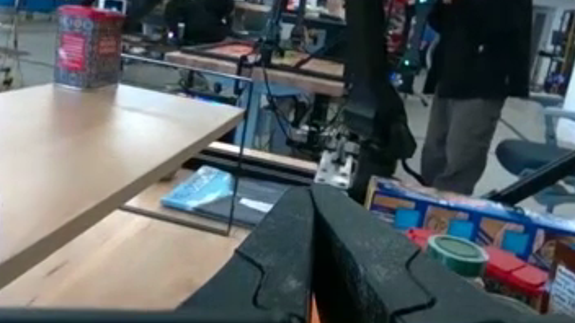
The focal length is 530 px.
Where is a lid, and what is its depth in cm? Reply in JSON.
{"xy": [456, 252], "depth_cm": 38.9}
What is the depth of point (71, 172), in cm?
31.7
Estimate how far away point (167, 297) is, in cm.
46.4
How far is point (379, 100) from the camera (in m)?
0.699
